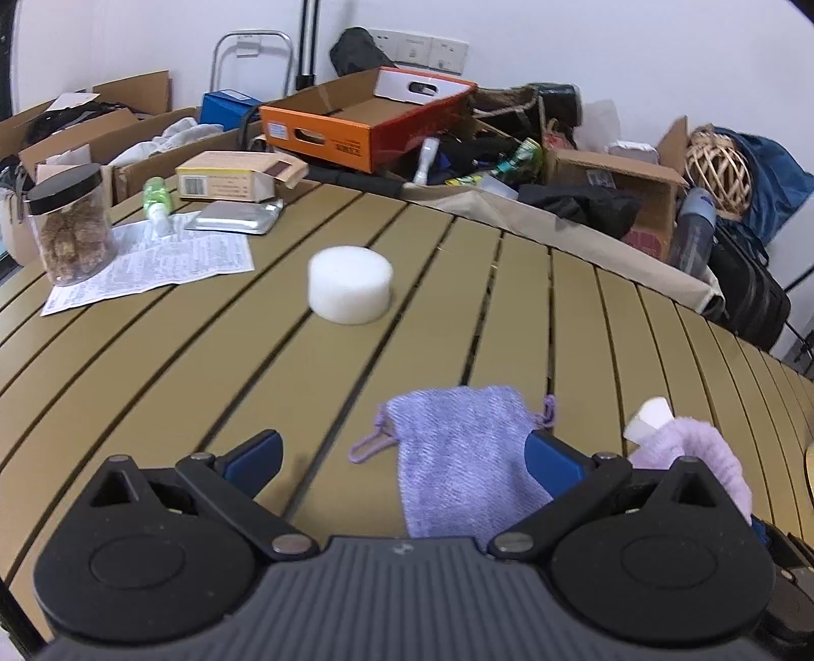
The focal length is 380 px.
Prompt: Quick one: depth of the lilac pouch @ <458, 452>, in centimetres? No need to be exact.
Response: ~19 centimetres

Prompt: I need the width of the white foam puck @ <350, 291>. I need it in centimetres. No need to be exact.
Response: ~6 centimetres

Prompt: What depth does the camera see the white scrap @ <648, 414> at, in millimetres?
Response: ~216 millimetres

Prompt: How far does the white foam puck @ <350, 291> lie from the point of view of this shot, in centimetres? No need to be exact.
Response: ~25 centimetres

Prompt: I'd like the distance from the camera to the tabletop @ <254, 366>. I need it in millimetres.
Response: ~224 millimetres

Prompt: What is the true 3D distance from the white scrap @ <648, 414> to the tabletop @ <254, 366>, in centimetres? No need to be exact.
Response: ~26 centimetres

